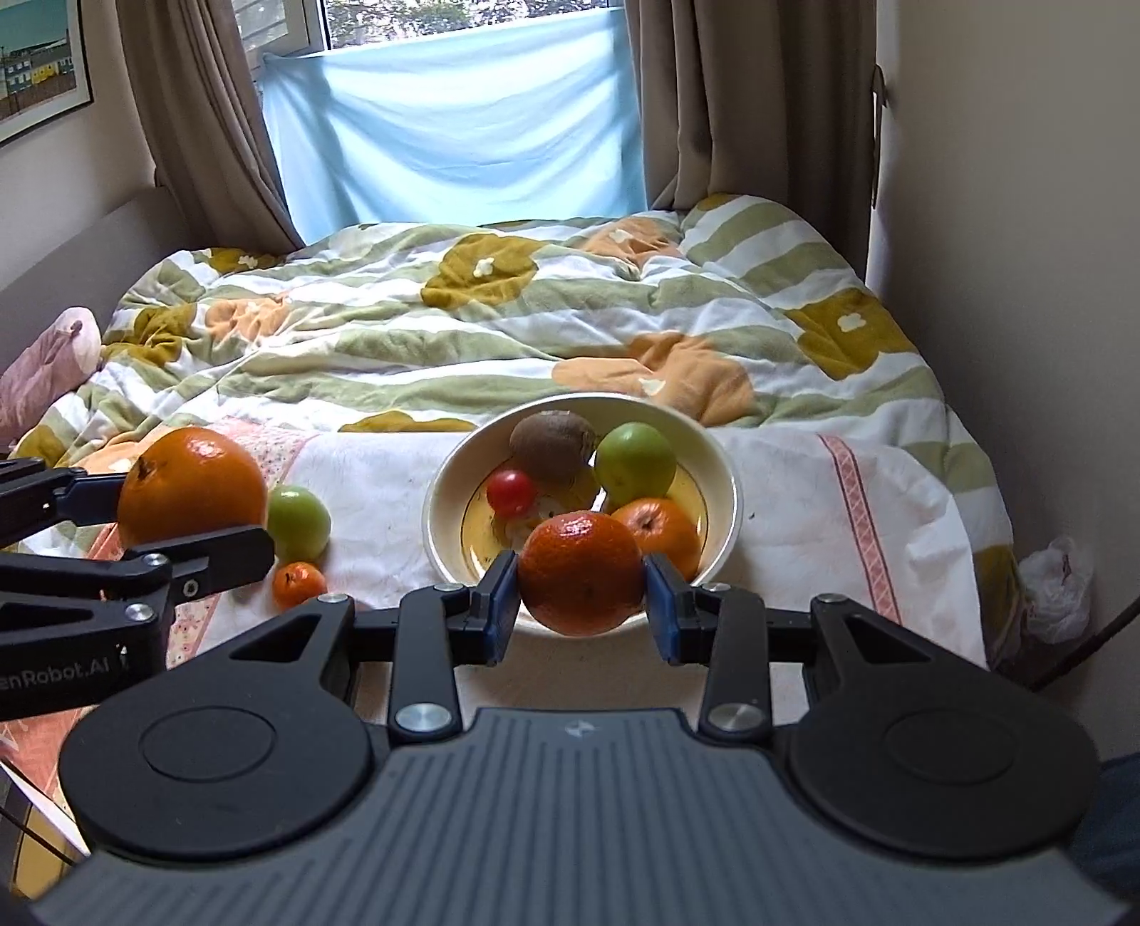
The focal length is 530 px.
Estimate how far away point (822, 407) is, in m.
0.670
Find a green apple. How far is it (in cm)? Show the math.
Position in the image: (635, 462)
Edge pixels: (593, 473), (675, 452)
Apparent size = sqrt((675 - 593)^2 + (473 - 452)^2) = 85 px
Physical size: about 5.3 cm
Depth = focal length * physical size / apparent size = 530 * 5.3 / 85 = 33.0 cm
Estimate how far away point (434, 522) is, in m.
0.324
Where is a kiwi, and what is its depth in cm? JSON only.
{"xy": [554, 446], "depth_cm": 35.4}
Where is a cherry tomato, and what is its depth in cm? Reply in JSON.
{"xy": [511, 492], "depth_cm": 34.2}
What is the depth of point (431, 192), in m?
1.451
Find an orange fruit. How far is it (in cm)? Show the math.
Position in the image: (660, 535)
Edge pixels: (637, 499), (697, 571)
Apparent size = sqrt((697 - 637)^2 + (571 - 499)^2) = 94 px
Physical size: about 5.2 cm
Depth = focal length * physical size / apparent size = 530 * 5.2 / 94 = 29.3 cm
